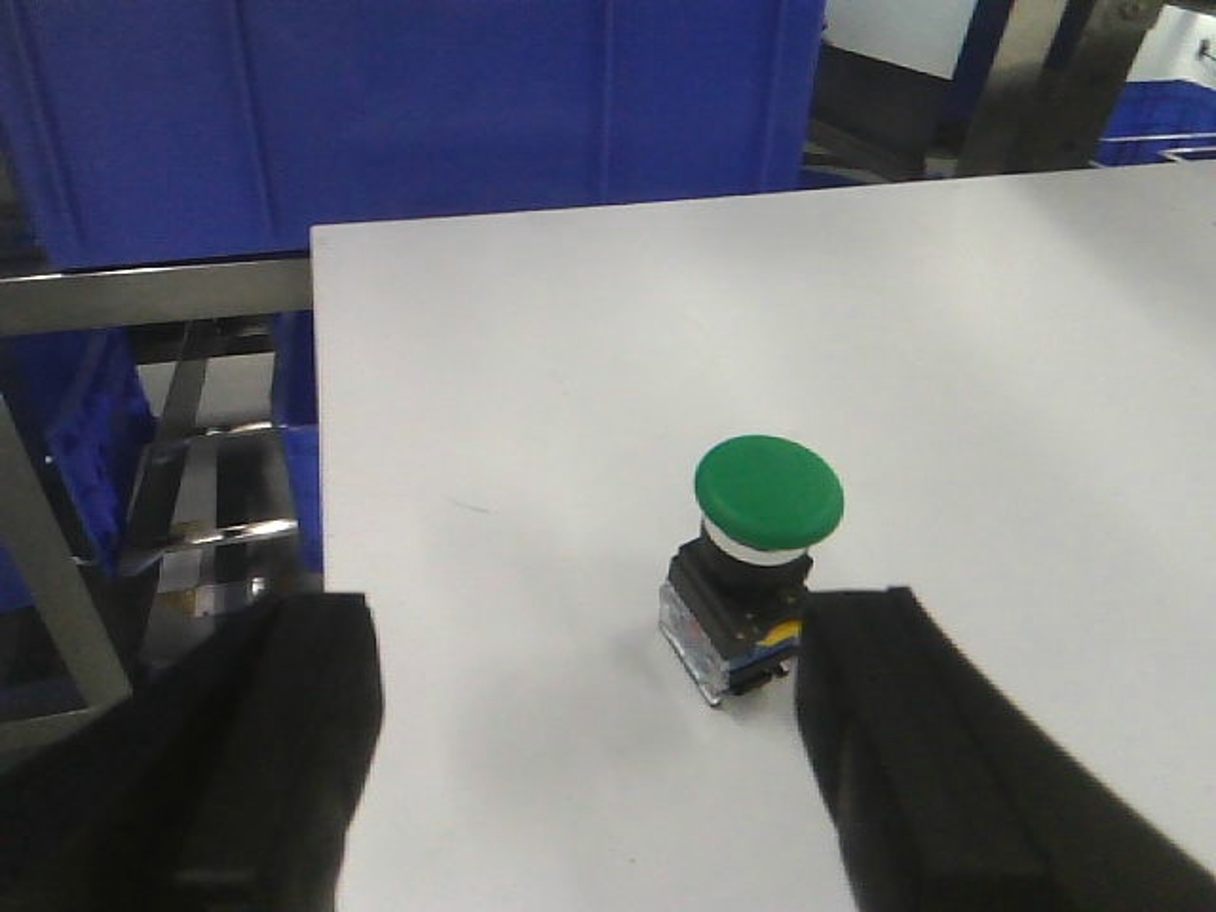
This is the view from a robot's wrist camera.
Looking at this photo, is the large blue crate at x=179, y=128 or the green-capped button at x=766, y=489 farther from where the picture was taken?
It's the large blue crate.
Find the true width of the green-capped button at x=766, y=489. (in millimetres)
It measures about 37 mm.
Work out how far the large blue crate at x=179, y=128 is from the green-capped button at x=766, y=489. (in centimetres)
It comes to 39.1 cm.
